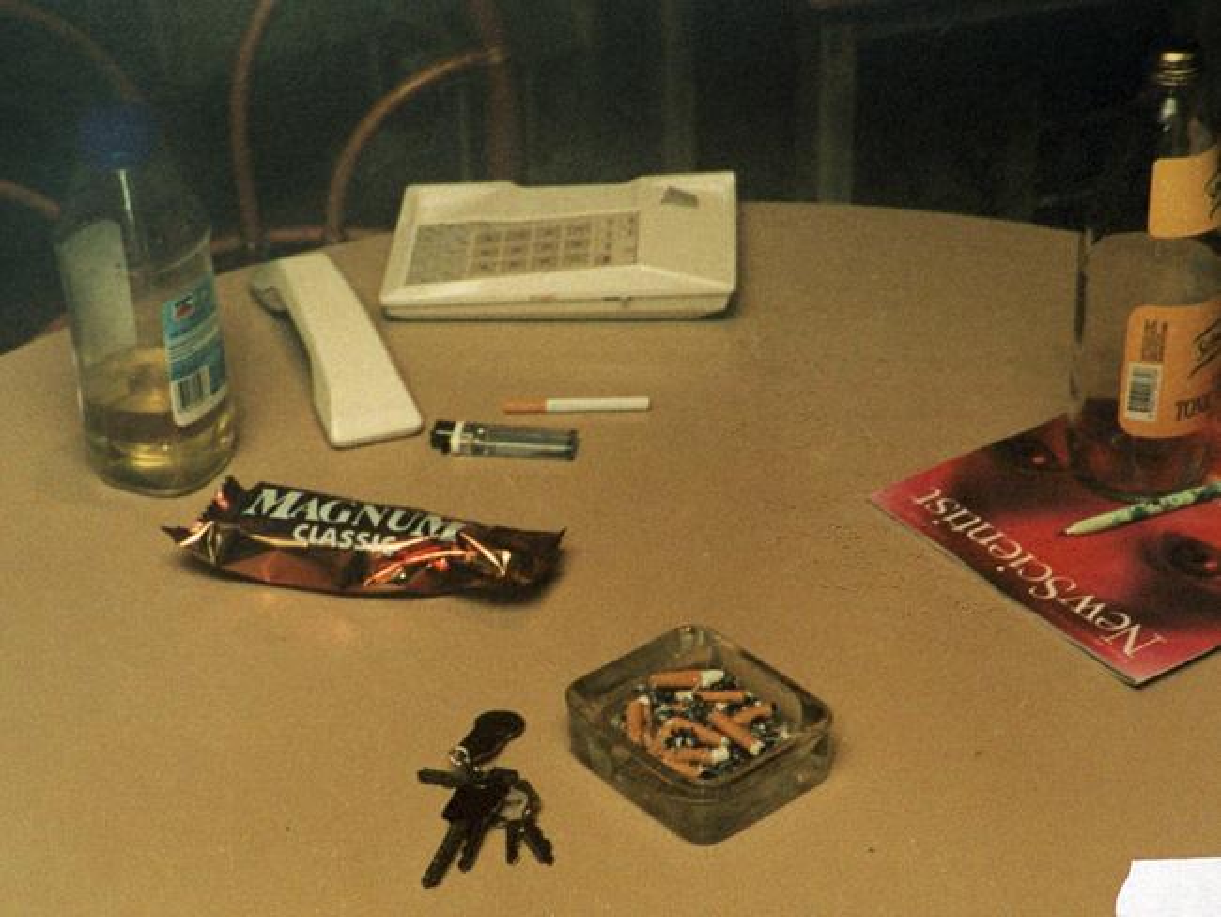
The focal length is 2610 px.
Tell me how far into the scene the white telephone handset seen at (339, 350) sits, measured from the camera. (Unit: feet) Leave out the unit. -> 5
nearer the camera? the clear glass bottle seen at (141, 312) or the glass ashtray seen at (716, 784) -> glass ashtray
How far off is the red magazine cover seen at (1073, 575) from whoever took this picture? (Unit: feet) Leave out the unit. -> 4
